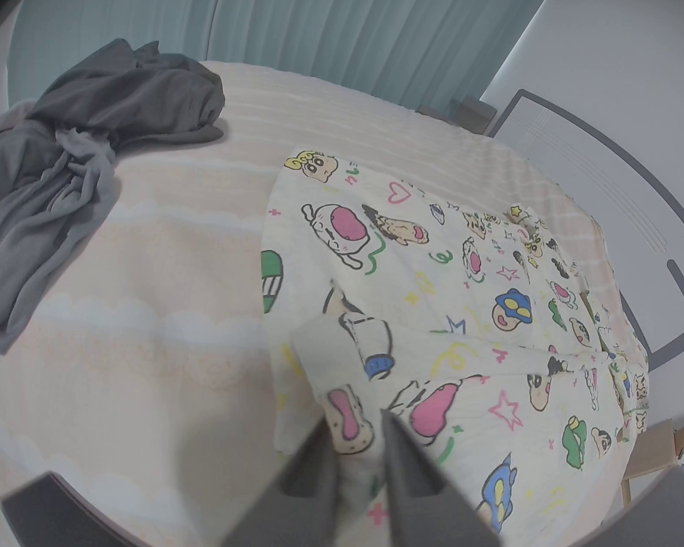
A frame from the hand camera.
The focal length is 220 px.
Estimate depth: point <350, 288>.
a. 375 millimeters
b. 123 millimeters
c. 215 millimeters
b

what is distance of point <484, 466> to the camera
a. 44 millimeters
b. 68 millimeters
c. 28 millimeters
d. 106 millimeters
b

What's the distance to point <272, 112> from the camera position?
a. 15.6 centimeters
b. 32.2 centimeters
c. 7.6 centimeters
b

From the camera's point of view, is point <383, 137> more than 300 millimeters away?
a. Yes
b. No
a

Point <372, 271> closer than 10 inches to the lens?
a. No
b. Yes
b

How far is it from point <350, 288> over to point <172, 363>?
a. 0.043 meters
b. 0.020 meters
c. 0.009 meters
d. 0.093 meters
d

